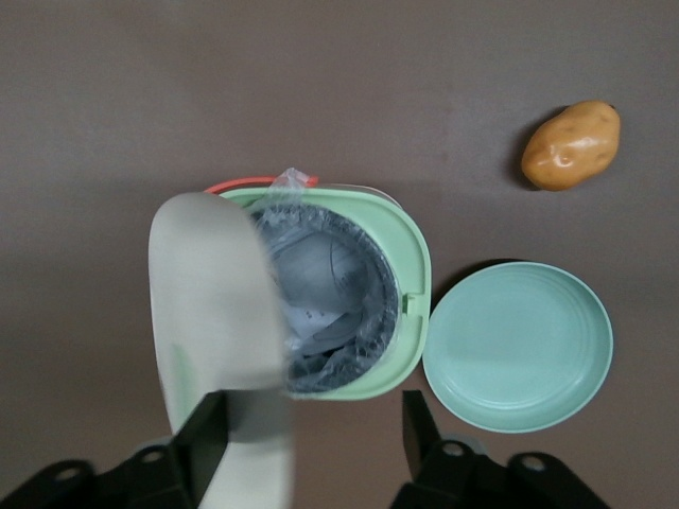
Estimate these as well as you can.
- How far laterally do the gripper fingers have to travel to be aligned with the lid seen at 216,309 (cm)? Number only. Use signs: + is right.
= -3.7
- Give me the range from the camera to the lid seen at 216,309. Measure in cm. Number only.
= 15.0
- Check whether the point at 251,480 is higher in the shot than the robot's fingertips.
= no
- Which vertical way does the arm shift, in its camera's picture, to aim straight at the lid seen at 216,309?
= up
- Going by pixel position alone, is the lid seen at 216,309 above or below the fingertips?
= above
